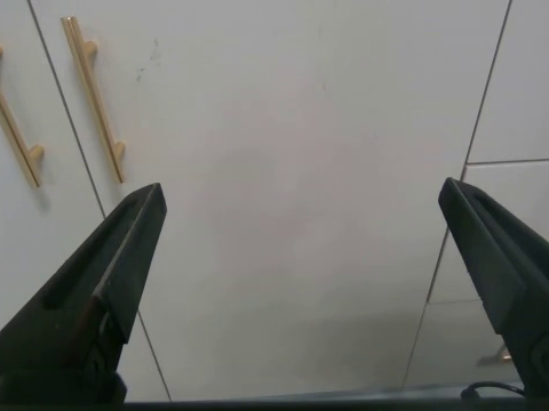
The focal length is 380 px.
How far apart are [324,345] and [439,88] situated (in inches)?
15.76

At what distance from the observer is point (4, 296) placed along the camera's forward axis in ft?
1.56

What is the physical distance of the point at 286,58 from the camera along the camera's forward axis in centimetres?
31.7

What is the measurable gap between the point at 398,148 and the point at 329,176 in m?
0.07

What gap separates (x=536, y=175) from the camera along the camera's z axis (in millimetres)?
399

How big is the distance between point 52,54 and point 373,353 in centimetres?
56.7

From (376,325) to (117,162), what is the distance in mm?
415

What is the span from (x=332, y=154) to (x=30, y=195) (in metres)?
0.32

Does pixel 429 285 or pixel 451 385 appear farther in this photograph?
pixel 451 385

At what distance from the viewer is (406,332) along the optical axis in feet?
1.82

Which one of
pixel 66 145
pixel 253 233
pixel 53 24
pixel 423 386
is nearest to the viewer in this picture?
pixel 53 24

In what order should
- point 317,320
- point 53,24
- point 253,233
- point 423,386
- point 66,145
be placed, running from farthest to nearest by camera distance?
point 423,386 → point 317,320 → point 253,233 → point 66,145 → point 53,24

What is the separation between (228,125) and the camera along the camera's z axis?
34.9cm

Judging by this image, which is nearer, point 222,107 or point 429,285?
point 222,107

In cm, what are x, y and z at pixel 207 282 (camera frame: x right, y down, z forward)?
(-8.5, 9.8, 47.3)

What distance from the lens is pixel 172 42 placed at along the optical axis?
1.001ft

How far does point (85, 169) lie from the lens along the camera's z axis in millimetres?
371

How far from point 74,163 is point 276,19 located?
235 millimetres

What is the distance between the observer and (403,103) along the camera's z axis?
346 millimetres

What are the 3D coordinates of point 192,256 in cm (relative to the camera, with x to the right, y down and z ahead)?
(-9.7, 6.1, 44.5)

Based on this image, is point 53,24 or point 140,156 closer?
point 53,24

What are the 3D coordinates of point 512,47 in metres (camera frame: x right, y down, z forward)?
(0.209, -0.139, 0.322)

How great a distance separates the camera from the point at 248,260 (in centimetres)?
45.3
